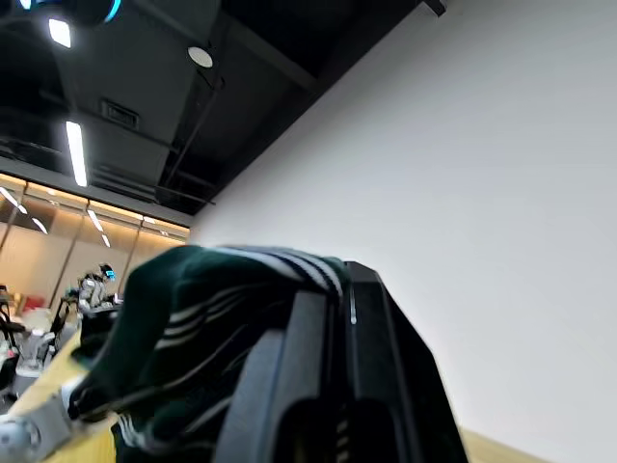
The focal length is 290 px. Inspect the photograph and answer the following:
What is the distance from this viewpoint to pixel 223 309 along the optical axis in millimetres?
89

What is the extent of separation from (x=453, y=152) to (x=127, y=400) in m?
0.95

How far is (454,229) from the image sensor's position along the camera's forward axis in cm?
78.9

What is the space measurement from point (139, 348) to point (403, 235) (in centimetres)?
89.7

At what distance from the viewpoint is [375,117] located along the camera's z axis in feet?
3.95

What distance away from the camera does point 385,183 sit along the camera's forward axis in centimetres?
105.4

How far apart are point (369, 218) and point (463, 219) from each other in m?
0.35

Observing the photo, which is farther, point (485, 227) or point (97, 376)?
point (485, 227)

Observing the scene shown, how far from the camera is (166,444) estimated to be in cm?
10.1

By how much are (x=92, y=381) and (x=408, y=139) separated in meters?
1.09

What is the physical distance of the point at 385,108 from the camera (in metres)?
1.17

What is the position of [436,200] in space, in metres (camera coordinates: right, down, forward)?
(0.368, -0.138, 0.861)

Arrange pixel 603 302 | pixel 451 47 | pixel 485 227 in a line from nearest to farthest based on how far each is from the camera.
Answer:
pixel 603 302 < pixel 485 227 < pixel 451 47

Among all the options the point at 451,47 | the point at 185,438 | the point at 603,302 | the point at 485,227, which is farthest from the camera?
the point at 451,47

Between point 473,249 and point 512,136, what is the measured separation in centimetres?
29.2

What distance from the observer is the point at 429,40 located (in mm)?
1073

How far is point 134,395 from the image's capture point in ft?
0.35

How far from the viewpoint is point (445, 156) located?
2.859 feet

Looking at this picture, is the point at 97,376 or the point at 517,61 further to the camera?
the point at 517,61

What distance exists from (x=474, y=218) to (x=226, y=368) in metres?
0.80

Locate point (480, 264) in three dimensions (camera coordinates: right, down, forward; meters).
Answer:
(0.411, 0.043, 0.710)

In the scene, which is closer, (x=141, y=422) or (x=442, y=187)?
(x=141, y=422)

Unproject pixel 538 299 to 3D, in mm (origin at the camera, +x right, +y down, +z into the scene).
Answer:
(472, 109, 608)
